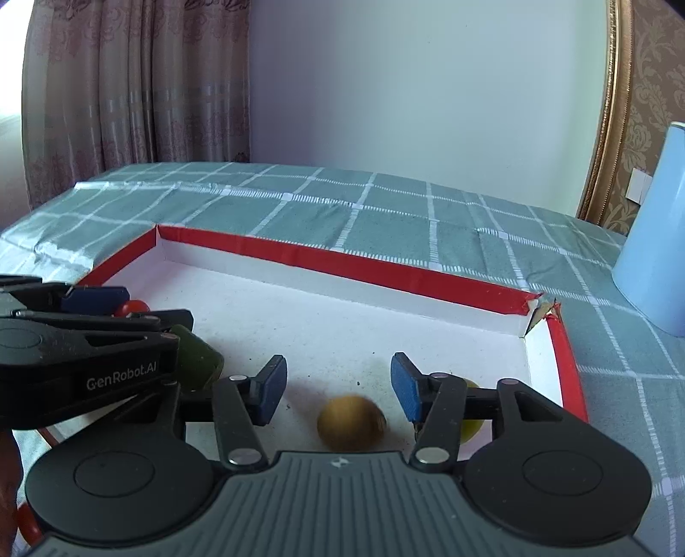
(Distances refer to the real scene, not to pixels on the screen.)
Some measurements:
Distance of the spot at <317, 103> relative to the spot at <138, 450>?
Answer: 1.154 m
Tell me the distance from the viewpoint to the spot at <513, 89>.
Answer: 0.684 m
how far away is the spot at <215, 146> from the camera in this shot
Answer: 1.087 m
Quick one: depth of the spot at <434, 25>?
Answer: 0.683 m
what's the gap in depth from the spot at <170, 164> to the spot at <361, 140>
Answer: 0.443 m
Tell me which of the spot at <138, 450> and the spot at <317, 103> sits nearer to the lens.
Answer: the spot at <138, 450>
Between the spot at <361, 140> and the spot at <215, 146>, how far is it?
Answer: 0.561 m
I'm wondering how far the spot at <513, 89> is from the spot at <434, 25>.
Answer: 0.298 m
